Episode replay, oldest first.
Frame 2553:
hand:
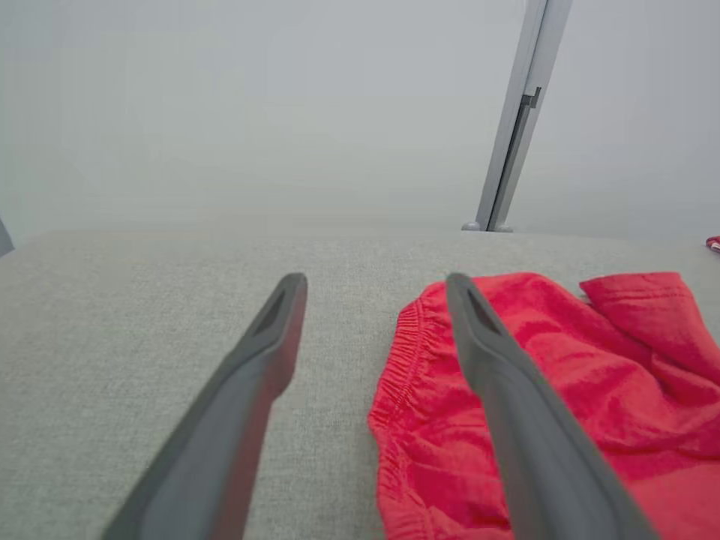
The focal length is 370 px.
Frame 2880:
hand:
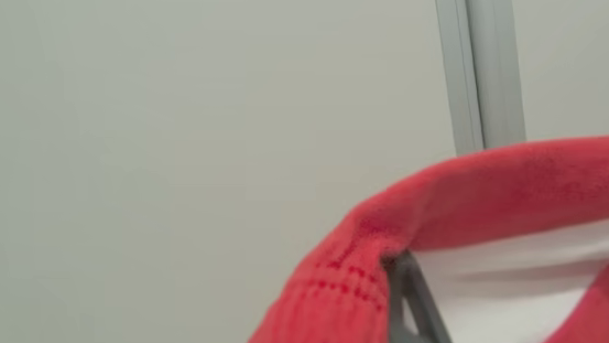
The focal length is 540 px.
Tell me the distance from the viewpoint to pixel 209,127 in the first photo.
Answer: 65.7 centimetres
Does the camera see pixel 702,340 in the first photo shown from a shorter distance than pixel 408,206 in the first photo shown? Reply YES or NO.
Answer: YES
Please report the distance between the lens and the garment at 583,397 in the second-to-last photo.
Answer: 20.2 centimetres
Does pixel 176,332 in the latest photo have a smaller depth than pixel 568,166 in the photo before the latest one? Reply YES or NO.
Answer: YES
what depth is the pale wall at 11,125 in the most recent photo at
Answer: 39.9 centimetres
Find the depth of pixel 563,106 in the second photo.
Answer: 45.7 centimetres
